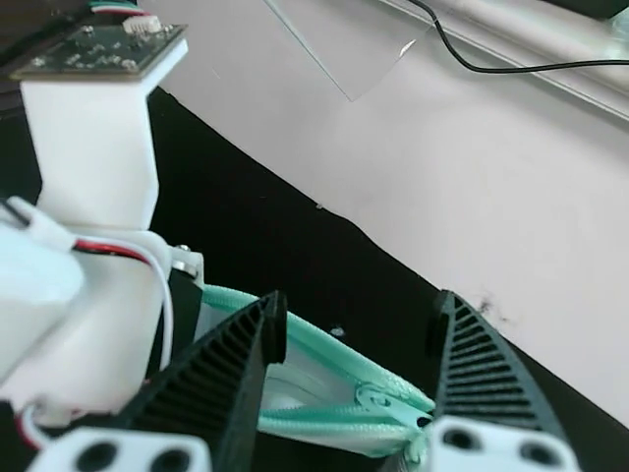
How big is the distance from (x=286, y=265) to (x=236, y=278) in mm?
58

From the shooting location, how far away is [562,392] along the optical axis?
0.423 meters

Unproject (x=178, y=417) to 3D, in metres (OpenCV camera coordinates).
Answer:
(-0.026, 0.036, 0.086)

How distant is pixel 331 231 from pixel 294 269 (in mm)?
69

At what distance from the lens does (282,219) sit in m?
0.538

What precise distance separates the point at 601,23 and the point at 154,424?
12.44 inches

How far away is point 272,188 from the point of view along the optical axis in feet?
1.776

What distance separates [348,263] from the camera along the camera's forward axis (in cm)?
51.1

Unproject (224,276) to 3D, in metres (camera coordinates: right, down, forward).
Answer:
(-0.095, 0.049, 0.475)

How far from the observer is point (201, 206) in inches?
21.11

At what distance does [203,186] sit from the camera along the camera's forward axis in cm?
54.2

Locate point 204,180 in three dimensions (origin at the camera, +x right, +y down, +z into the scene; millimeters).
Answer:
(-132, -61, 543)

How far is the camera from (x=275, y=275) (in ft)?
1.596

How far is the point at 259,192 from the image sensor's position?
0.541 metres

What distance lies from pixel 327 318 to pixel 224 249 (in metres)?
0.141

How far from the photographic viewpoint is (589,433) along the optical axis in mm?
403
